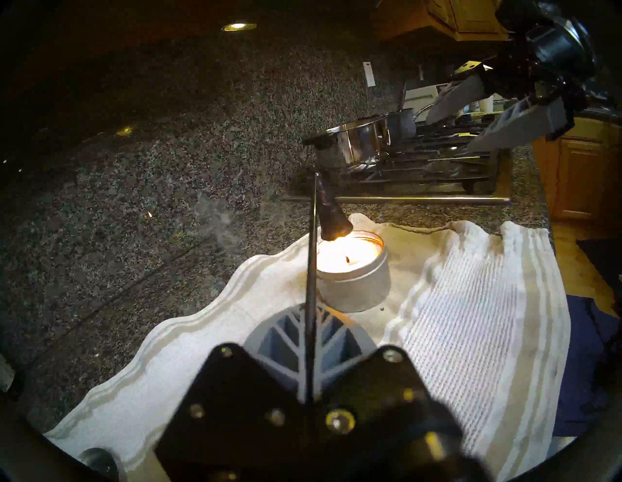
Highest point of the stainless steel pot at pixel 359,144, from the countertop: 136 millimetres.
